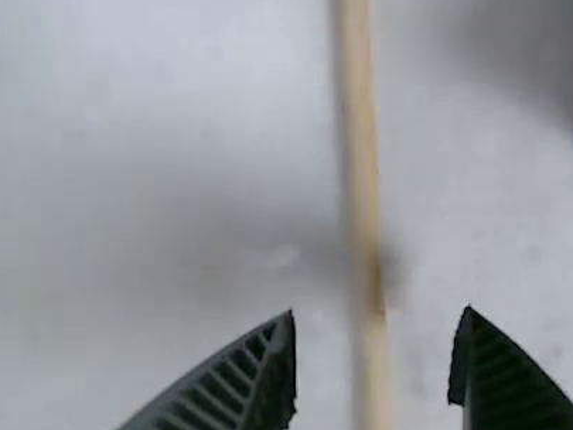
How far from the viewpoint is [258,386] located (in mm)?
108

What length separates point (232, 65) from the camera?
15.1 cm

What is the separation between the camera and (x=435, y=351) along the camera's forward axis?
165mm

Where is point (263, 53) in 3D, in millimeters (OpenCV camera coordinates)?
(-5, -38, 150)

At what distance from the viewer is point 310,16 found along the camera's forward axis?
148mm

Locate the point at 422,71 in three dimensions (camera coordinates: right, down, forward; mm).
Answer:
(32, -33, 148)

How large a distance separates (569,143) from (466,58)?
0.032 meters

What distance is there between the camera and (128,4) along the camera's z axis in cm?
14.9

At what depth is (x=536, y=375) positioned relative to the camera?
0.106 metres

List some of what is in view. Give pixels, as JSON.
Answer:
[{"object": "stick", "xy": [352, 92]}]

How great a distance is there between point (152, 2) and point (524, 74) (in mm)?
87

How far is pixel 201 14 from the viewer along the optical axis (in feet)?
0.488

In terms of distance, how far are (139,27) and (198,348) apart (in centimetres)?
8.1

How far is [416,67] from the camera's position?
0.148m

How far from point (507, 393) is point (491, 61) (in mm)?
79
